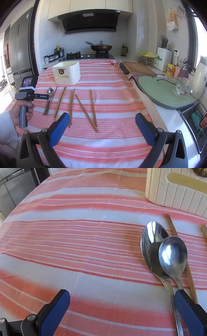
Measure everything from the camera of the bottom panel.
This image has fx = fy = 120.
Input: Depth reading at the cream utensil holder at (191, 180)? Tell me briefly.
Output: I'd estimate 12.7 cm.
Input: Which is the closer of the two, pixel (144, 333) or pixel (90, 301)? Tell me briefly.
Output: Going with pixel (144, 333).
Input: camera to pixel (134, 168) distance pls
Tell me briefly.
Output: Somewhere near 30.1 cm.
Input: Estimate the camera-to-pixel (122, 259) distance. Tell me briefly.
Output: 13.8 cm, roughly.
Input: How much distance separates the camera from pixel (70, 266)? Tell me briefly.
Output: It's roughly 14.4 cm from the lens.
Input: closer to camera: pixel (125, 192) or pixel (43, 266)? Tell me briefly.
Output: I'd say pixel (43, 266).
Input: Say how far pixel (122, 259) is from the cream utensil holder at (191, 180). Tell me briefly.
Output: Somewhere around 15.6 cm.
